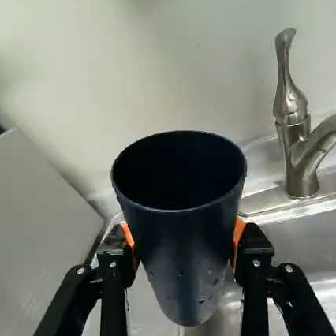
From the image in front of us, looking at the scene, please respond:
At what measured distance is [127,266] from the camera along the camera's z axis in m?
0.127

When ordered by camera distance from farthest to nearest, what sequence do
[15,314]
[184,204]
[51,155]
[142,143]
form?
[51,155]
[15,314]
[184,204]
[142,143]

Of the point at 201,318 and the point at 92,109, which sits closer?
the point at 201,318

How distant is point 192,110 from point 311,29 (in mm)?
235

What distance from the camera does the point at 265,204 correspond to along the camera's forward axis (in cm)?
35.9

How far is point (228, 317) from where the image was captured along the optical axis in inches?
15.06

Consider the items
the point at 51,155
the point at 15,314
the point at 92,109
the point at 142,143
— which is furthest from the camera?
the point at 51,155

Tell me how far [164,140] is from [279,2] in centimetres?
34.5

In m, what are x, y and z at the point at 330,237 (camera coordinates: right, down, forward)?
(0.306, 0.132, 0.321)

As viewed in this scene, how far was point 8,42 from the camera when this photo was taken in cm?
38.5

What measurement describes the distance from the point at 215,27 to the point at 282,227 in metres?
0.373

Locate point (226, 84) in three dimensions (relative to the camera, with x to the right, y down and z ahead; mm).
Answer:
(113, -158, 364)

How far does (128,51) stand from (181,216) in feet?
1.236

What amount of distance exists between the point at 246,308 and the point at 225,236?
0.127 ft

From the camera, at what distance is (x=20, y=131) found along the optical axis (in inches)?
16.30

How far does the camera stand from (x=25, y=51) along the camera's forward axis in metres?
0.389

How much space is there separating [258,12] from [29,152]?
0.496 meters

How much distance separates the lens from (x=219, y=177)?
118mm

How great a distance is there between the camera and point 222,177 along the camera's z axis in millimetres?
117

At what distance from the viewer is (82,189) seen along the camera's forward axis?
54.9 cm

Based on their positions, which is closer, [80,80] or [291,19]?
[291,19]

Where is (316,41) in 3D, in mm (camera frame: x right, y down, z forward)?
(250, -213, 308)
